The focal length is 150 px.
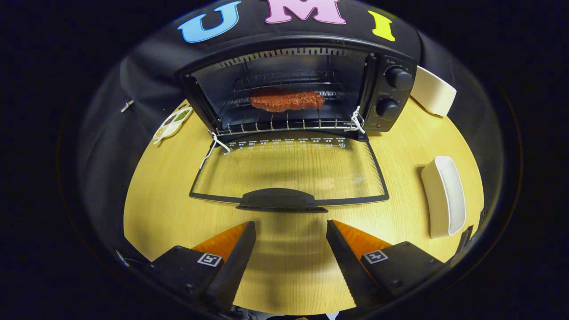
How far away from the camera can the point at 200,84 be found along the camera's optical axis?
16.2 centimetres

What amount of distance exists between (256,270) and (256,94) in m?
0.30

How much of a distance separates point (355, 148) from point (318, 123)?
8.0cm

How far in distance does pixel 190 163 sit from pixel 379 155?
373 millimetres

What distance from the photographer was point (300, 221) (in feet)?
0.59

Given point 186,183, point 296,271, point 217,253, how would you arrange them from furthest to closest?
point 186,183, point 296,271, point 217,253

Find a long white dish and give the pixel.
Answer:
(444, 195)

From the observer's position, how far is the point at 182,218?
0.672ft

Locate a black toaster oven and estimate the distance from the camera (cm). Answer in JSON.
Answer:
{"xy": [390, 96], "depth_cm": 15.0}

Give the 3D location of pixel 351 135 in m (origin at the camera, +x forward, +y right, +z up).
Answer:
(0.234, 0.110, 0.061)

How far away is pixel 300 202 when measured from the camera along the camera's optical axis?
18.9cm

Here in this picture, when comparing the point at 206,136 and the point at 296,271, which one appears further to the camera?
the point at 206,136

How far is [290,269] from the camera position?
14.4 centimetres

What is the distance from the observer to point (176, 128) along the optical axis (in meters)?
0.32

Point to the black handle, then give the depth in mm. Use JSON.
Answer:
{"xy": [278, 198], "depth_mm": 196}

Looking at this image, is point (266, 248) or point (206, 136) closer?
point (266, 248)

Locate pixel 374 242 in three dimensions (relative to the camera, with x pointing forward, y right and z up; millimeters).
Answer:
(88, 69, -71)

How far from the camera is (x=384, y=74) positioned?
11.9cm

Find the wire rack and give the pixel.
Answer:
[284,124]

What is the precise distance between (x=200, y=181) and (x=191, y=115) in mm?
282

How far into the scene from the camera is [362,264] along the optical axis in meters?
0.06
